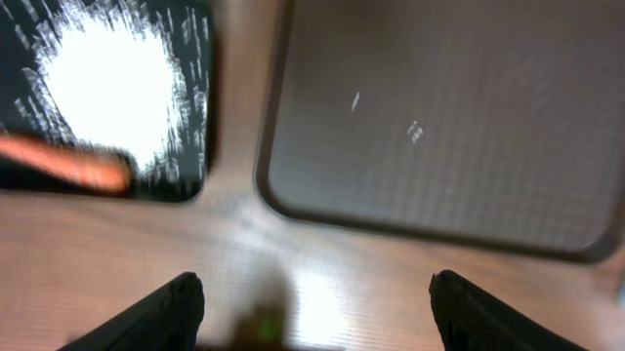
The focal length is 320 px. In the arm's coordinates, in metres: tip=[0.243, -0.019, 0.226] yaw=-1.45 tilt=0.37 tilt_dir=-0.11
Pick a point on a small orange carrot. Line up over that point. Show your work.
Small orange carrot: pixel (96, 171)
Spot straight below the gripper: (294, 186)
Offset right in the picture ≈ -0.184 m
Offset up in the picture ≈ 0.017 m
Picture right, in the arm's axes = (cos(yaw), sin(yaw)) = (cos(-1.45), sin(-1.45)) = (0.121, -0.993)
Picture up, in the arm's axes = (-sin(yaw), cos(yaw)) = (0.993, 0.121)
Move = offset right · picture right + offset up · picture up = -0.184 · (0.121, -0.993) + 0.017 · (0.993, 0.121) = (-0.005, 0.185) m
Goal = tip + move = (0.243, -0.019) + (-0.005, 0.185) = (0.238, 0.166) m
Length of the move = √((-0.005)² + 0.185²) = 0.185 m
Lined up already (within 0.02 m)? 0.185 ≥ 0.02, so no
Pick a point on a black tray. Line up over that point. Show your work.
Black tray: pixel (443, 132)
Spot straight below the gripper: (294, 186)
Offset right in the picture ≈ 0.155 m
Offset up in the picture ≈ 0.058 m
Picture right, in the arm's axes = (cos(yaw), sin(yaw)) = (cos(-1.45), sin(-1.45)) = (0.121, -0.993)
Picture up, in the arm's axes = (-sin(yaw), cos(yaw)) = (0.993, 0.121)
Move = offset right · picture right + offset up · picture up = 0.155 · (0.121, -0.993) + 0.058 · (0.993, 0.121) = (0.076, -0.147) m
Goal = tip + move = (0.243, -0.019) + (0.076, -0.147) = (0.319, -0.166) m
Length of the move = √(0.076² + (-0.147)²) = 0.165 m
Lined up already (within 0.02 m)? 0.165 ≥ 0.02, so no
